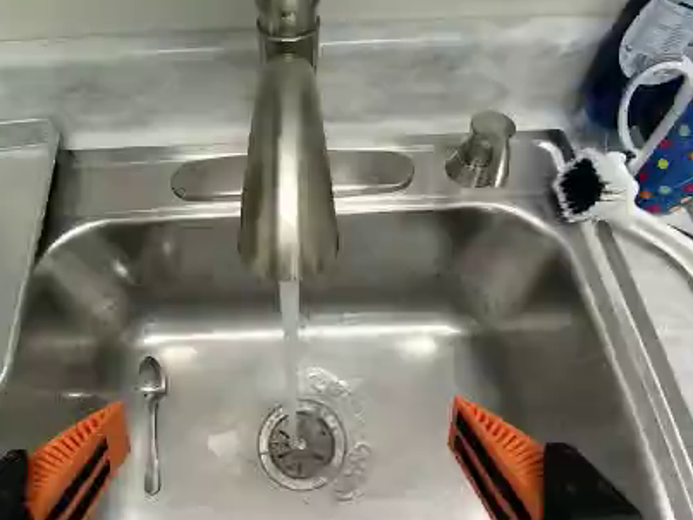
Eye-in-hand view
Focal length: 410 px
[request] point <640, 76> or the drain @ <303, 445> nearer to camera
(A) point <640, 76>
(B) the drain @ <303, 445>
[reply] (A)
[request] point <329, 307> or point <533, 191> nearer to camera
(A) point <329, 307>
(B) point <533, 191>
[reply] (B)
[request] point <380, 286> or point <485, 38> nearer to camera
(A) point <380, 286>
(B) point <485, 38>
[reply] (B)
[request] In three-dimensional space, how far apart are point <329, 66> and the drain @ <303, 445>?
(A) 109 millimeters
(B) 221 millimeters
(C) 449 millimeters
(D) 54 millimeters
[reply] (C)
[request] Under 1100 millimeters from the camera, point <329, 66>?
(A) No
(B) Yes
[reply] (B)
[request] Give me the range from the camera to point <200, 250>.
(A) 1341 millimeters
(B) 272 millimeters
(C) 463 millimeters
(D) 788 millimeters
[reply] (C)
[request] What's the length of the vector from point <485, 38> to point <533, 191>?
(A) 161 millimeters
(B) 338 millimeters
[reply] (A)
